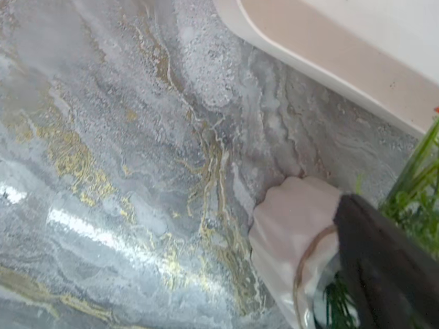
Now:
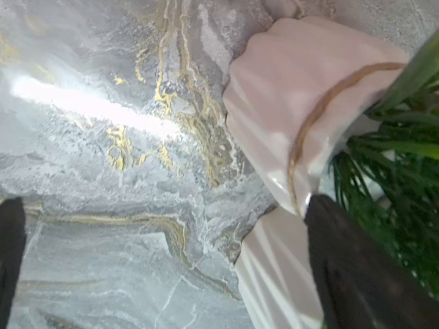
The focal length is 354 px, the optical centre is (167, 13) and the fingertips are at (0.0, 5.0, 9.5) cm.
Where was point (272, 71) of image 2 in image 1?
[282, 216]
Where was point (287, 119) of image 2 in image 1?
[292, 253]
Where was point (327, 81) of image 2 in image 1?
[316, 227]
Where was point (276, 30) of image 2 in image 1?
[286, 185]
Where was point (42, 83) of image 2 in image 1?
[125, 211]
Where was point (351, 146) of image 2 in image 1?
[337, 279]
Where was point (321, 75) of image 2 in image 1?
[312, 223]
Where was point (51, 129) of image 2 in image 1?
[126, 248]
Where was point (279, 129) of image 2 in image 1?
[287, 260]
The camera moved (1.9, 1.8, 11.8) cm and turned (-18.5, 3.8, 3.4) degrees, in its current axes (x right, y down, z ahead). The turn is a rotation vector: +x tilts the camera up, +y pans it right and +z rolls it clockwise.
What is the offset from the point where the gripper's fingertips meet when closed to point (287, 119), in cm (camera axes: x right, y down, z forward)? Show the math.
In image 1: (292, 253)
Lens distortion: small
Corrected for the turn = (292, 253) rotated by (18.5, -3.8, -3.4) degrees = (260, 104)
Disparity in x = 260 - 287 = -27 px
Pixels from centre = 260 - 167 = 93 px
Depth = (focal length · move right - pixels from centre · move ahead) / disparity = (354 · 1.9 - 93 · 11.8) / (-27) = (672.6 - 1097.4) / (-27) = -424.8 / (-27) = 15.7 cm
Right of the camera ≈ 5.3 cm
Down from the camera ≈ 4.4 cm
Offset = (right, down, depth) - fingertips = (5.3, 4.4, 15.7) - (0.0, 5.0, 9.5) = (5.3, -0.6, 6.2) cm
Between the fingers? no
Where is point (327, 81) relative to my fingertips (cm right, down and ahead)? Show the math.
In image 1: (316, 227)
Lens distortion: small
Corrected for the turn = (316, 227) rotated by (18.5, -3.8, -3.4) degrees = (281, 83)
Disparity in x = 281 - 327 = -46 px
Pixels from centre = 281 - 167 = 114 px
Depth = (focal length · move right - pixels from centre · move ahead) / disparity = (354 · 1.9 - 114 · 11.8) / (-46) = (672.6 - 1345.2) / (-46) = -672.6 / (-46) = 14.6 cm
Right of the camera ≈ 6.6 cm
Down from the camera ≈ 2.6 cm
Offset = (right, down, depth) - fingertips = (6.6, 2.6, 14.6) - (0.0, 5.0, 9.5) = (6.6, -2.4, 5.1) cm
Between the fingers? no
